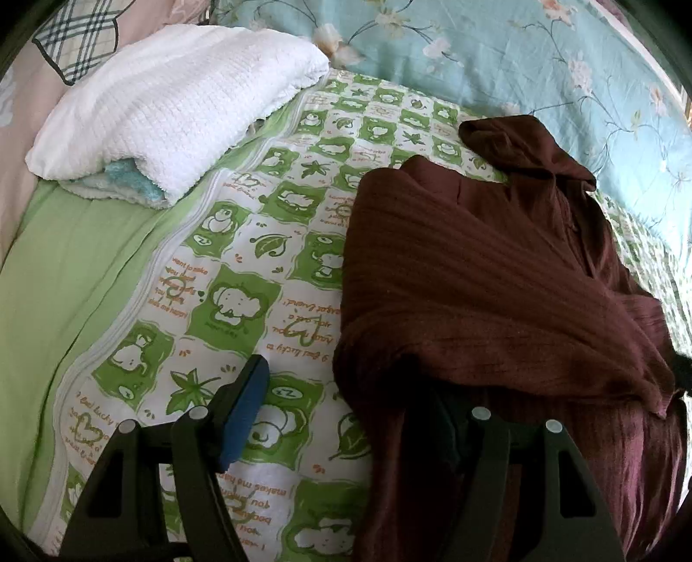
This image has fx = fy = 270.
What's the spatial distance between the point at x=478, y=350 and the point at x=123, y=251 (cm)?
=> Estimated: 21.7 cm.
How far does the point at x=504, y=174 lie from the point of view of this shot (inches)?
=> Around 10.3 in.
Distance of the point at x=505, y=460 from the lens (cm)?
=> Approximately 4.9 cm.
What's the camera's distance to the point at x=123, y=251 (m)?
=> I'd estimate 0.138 m.
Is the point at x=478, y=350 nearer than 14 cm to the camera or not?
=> yes
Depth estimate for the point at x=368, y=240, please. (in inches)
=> Roughly 5.4 in.
